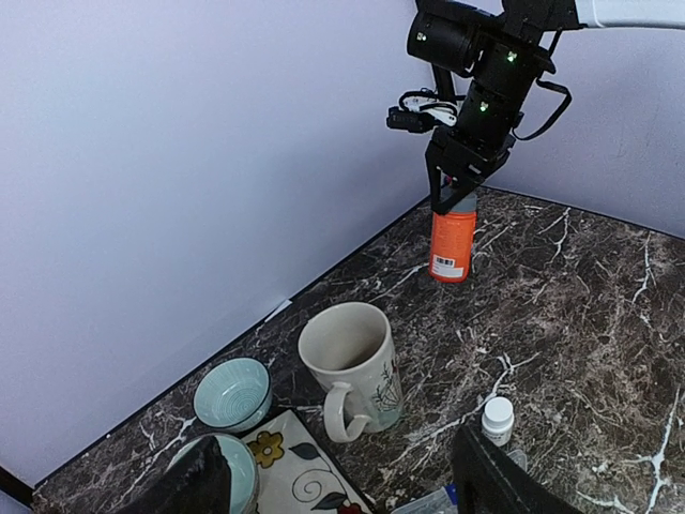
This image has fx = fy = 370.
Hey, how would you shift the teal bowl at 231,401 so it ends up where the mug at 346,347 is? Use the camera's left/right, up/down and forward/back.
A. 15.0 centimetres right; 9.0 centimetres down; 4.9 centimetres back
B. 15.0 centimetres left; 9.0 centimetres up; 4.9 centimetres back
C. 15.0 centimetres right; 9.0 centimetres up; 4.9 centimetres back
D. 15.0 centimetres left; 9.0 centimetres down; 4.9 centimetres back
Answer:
C
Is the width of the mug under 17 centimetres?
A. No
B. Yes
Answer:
B
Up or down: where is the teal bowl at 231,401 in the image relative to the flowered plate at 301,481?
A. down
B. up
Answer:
B
